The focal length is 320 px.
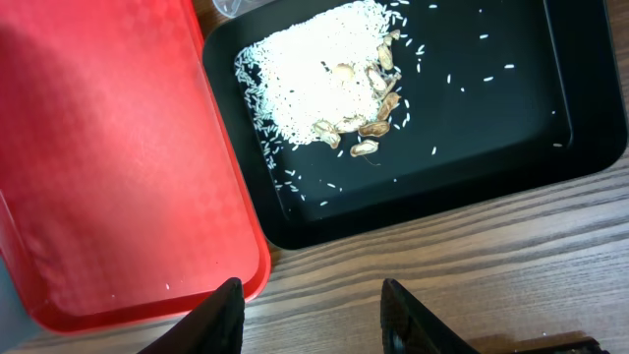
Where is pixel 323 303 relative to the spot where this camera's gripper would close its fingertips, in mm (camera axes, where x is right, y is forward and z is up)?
(12, 216, -89)

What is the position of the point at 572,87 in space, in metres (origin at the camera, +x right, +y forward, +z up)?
(0.197, 0.239, 0.067)

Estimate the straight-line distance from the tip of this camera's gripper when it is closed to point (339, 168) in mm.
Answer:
194

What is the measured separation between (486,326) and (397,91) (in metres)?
0.228

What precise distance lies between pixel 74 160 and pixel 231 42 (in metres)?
0.212

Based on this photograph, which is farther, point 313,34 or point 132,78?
point 132,78

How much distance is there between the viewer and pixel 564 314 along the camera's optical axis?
0.907 feet

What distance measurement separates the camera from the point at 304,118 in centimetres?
27.8

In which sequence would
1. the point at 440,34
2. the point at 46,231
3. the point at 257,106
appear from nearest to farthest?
the point at 440,34
the point at 257,106
the point at 46,231

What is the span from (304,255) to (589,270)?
24.5 cm

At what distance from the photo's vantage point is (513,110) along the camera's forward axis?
253mm

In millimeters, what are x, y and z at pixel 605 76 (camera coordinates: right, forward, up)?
(202, 217, 69)

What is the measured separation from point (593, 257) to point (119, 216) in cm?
44.1

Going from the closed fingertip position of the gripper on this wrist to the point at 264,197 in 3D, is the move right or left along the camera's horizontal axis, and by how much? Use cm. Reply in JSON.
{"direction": "left", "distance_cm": 4.1}

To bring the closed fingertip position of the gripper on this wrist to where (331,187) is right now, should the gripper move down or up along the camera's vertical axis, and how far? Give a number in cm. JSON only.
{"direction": "up", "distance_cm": 2.5}

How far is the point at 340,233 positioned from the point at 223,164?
126 millimetres

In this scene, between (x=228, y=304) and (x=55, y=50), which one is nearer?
(x=228, y=304)

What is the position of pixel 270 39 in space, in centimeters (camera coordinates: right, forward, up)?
(-3.5, 27.1, 11.6)

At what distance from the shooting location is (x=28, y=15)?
0.304 metres

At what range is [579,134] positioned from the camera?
0.245 metres

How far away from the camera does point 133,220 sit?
1.075ft

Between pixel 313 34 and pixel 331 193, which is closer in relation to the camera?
pixel 313 34

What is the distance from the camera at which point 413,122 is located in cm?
26.6

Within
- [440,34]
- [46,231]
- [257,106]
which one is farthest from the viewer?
[46,231]

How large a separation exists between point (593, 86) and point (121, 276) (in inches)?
18.08

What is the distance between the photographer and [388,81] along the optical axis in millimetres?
262

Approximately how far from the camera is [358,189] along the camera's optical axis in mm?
284
